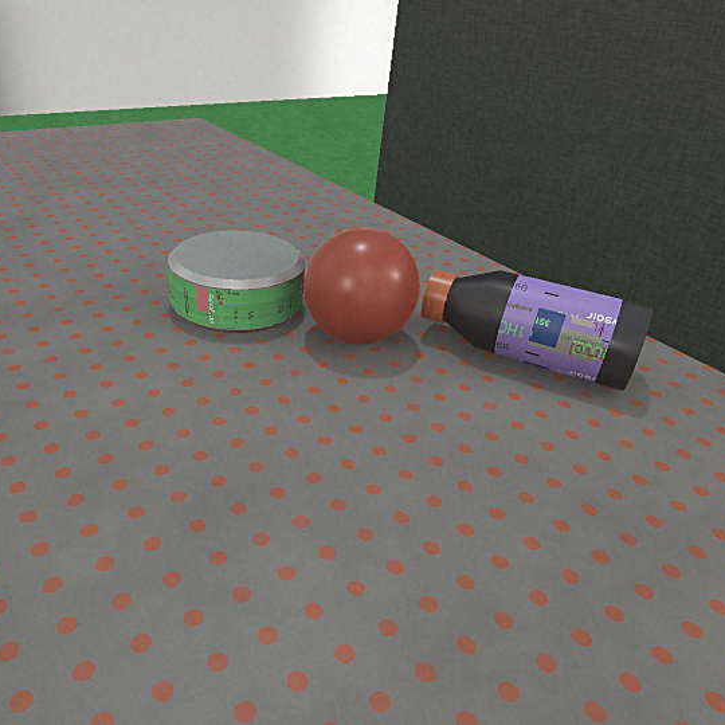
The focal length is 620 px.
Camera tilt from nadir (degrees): 58
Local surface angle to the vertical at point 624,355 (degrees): 15
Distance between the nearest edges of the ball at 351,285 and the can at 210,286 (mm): 7
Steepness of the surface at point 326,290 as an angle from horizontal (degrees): 76
